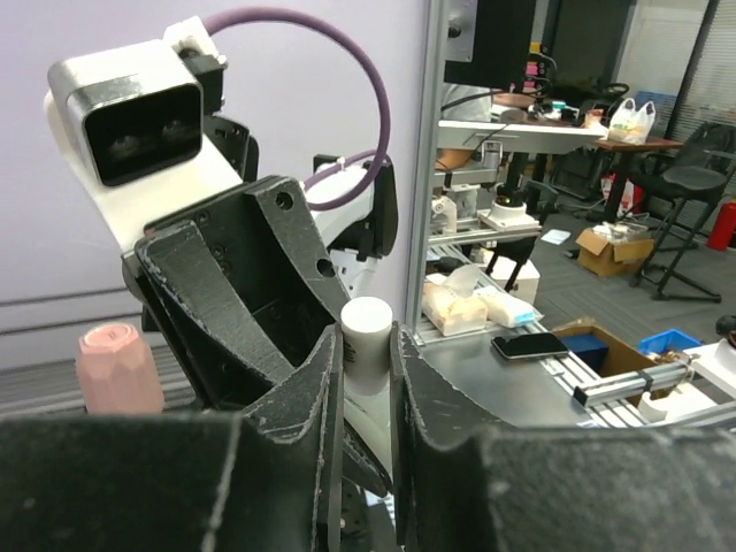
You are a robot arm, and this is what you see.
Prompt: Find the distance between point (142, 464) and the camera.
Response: 32mm

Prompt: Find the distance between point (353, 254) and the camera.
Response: 550mm

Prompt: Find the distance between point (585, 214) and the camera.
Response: 3962mm

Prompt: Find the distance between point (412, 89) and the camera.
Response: 740mm

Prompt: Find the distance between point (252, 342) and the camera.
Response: 165mm

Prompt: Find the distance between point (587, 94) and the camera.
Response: 3823mm

